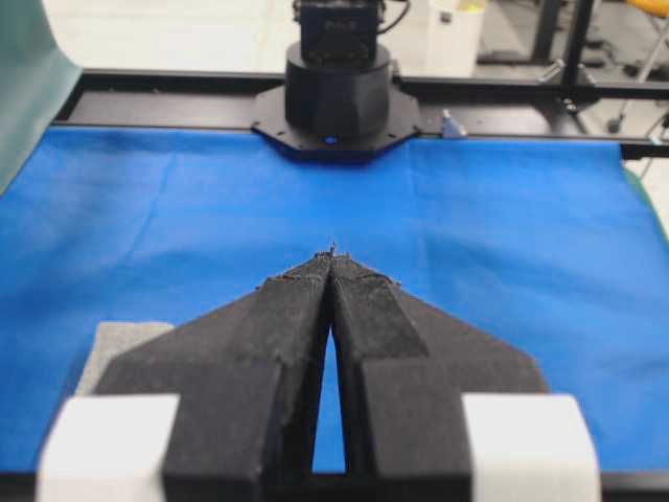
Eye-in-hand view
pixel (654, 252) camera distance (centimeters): 61.8
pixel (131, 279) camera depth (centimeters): 57.8
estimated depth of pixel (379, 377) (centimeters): 9.1
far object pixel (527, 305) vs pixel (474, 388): pixel (527, 305)
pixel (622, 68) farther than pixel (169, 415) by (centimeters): 292.5
